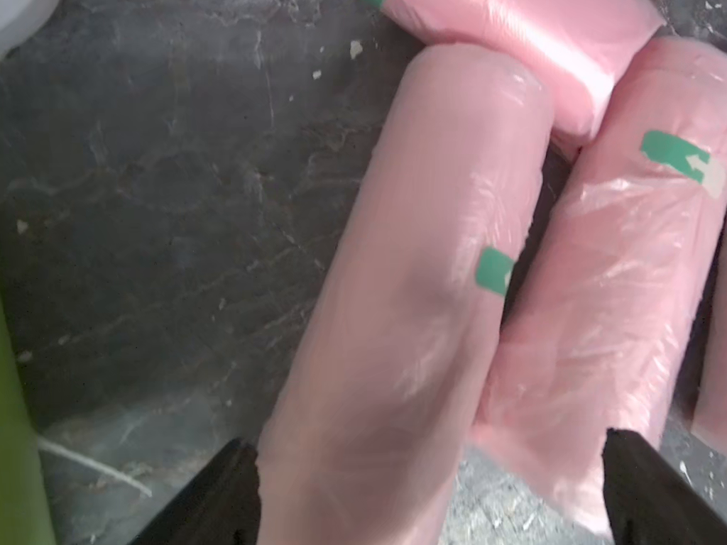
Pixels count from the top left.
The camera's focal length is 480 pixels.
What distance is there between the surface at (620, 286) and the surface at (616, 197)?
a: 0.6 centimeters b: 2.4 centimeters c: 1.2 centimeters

b

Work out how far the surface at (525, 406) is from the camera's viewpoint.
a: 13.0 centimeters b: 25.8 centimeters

a

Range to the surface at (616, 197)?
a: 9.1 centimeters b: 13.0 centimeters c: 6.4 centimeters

b

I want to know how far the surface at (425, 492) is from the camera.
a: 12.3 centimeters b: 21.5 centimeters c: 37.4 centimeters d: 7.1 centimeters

a

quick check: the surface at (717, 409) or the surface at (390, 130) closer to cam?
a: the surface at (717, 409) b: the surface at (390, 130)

b

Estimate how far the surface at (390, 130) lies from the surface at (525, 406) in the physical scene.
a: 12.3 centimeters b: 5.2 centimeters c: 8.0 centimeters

c

